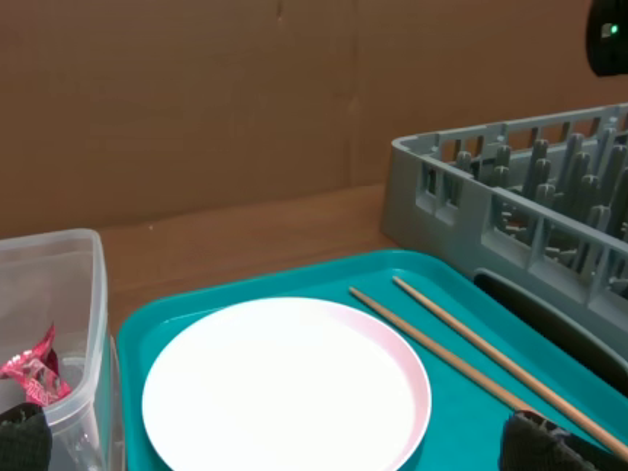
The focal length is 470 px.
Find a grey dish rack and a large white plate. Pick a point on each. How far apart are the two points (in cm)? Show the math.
Grey dish rack: at (561, 164), depth: about 55.7 cm
Large white plate: at (287, 390), depth: about 32.4 cm
Gap across the image: about 38.9 cm
Depth gap = 55.7 - 32.4 = 23.3 cm
Distance = sqrt(gap across the image^2 + depth gap^2) = sqrt(38.9^2 + 23.3^2) = 45.3 cm
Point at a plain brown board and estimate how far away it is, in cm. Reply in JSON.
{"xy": [19, 117], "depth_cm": 50.7}
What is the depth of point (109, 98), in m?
0.525
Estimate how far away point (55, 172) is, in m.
0.545
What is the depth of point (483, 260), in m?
0.405
